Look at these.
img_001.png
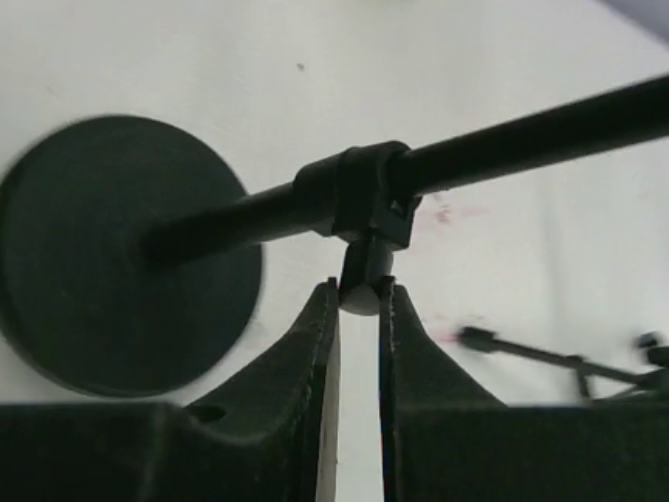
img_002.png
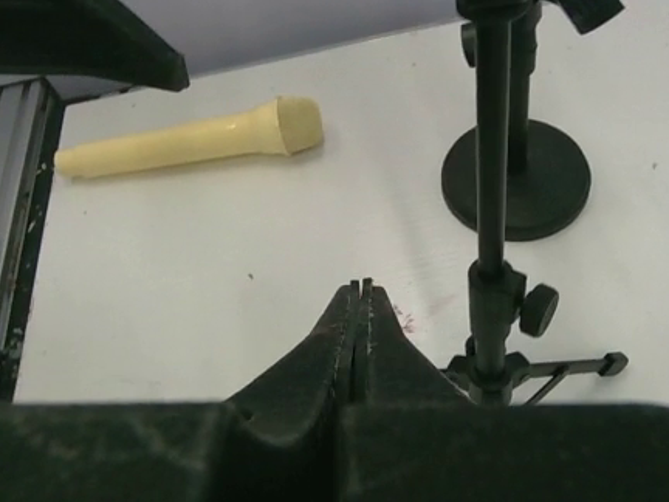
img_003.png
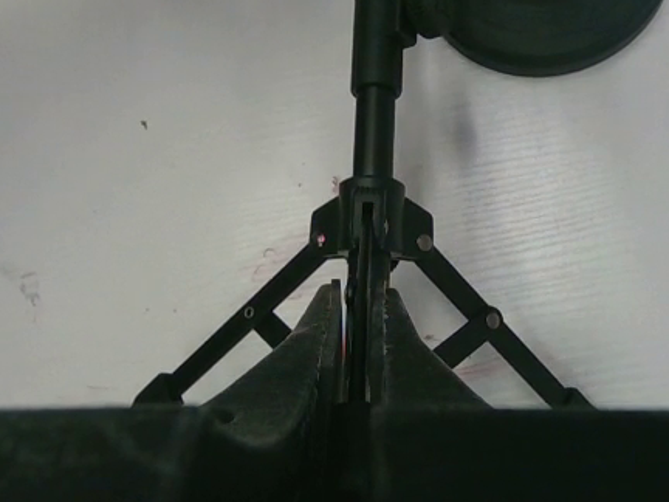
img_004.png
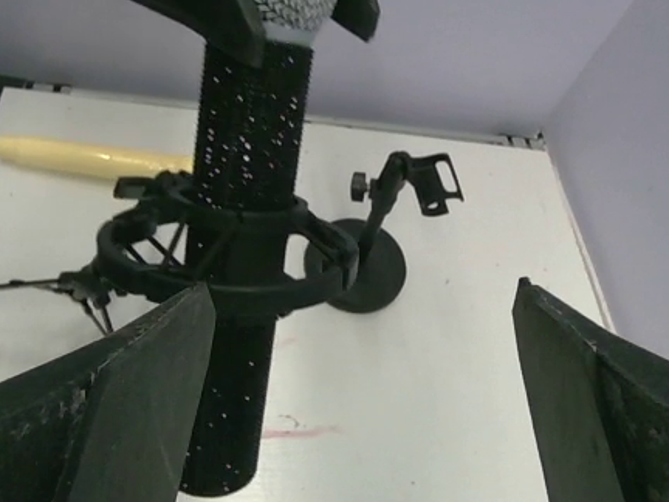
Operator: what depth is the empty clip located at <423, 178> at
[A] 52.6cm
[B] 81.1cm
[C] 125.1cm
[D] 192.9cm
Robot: A
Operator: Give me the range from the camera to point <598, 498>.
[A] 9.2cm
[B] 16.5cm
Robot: A
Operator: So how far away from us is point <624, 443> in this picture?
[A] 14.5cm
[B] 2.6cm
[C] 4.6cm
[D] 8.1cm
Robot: D
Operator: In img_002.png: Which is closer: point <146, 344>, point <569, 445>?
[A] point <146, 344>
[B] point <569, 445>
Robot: B
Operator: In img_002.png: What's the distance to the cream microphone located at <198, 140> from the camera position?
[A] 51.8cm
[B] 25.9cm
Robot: A
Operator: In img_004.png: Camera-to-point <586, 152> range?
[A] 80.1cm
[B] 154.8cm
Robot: A
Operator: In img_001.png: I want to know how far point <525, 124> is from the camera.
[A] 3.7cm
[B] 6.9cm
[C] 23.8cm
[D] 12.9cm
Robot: D
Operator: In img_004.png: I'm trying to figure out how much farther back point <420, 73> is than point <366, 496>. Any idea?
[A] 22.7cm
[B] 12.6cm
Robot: A
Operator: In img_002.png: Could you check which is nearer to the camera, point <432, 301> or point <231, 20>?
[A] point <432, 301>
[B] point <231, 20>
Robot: A
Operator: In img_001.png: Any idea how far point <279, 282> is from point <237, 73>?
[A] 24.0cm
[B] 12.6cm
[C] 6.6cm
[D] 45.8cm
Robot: B
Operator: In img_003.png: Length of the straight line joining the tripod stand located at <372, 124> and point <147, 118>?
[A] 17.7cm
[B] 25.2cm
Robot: A
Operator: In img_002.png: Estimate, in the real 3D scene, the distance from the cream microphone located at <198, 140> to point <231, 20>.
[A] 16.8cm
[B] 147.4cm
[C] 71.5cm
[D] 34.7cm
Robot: A
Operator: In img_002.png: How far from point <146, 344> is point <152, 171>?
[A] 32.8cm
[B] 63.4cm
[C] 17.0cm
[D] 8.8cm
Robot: C
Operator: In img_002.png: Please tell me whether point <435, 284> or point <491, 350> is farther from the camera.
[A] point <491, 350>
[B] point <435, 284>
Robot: B
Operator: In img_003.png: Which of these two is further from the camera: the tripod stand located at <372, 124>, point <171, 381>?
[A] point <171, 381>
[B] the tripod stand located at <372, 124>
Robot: A
